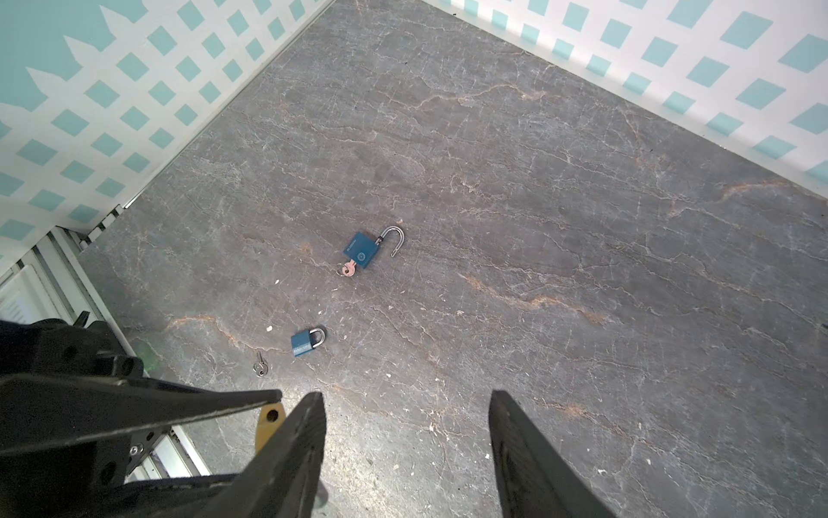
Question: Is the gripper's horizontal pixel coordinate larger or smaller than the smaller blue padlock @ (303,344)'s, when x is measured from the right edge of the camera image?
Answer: Smaller

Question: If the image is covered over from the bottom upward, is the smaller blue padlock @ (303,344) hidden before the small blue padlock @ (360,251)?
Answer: Yes

